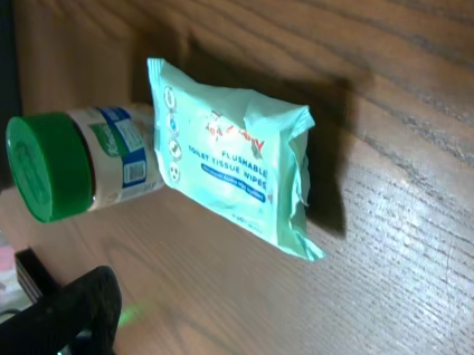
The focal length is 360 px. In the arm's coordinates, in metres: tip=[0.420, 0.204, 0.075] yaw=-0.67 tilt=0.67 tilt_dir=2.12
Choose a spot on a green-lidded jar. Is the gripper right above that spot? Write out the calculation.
Green-lidded jar: pixel (79, 151)
Going straight down, the gripper lands at: (406, 202)
Gap right in the picture ≈ -0.167 m
Gap up in the picture ≈ 0.012 m
Picture right, in the arm's axes = (cos(yaw), sin(yaw)) = (cos(-0.67), sin(-0.67)) = (0.784, -0.621)
Picture up, in the arm's axes = (-sin(yaw), cos(yaw)) = (0.621, 0.784)
Move = gap right * picture right + gap up * picture up = -0.167 * (0.784, -0.621) + 0.012 * (0.621, 0.784) = (-0.123, 0.113) m
Goal = tip + move = (0.420, 0.204) + (-0.123, 0.113) = (0.297, 0.317) m
Length of the move = sqrt((-0.123)^2 + 0.113^2) = 0.167 m
Lined up (within 0.02 m)? 0.167 >= 0.02, so no
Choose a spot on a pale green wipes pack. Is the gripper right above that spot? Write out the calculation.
Pale green wipes pack: pixel (231, 132)
Going straight down, the gripper lands at: (406, 202)
Gap right in the picture ≈ -0.077 m
Gap up in the picture ≈ 0.027 m
Picture right, in the arm's axes = (cos(yaw), sin(yaw)) = (cos(-0.67), sin(-0.67)) = (0.784, -0.621)
Picture up, in the arm's axes = (-sin(yaw), cos(yaw)) = (0.621, 0.784)
Move = gap right * picture right + gap up * picture up = -0.077 * (0.784, -0.621) + 0.027 * (0.621, 0.784) = (-0.044, 0.069) m
Goal = tip + move = (0.420, 0.204) + (-0.044, 0.069) = (0.376, 0.273) m
Length of the move = sqrt((-0.044)^2 + 0.069^2) = 0.082 m
Lined up (within 0.02 m)? 0.082 >= 0.02, so no
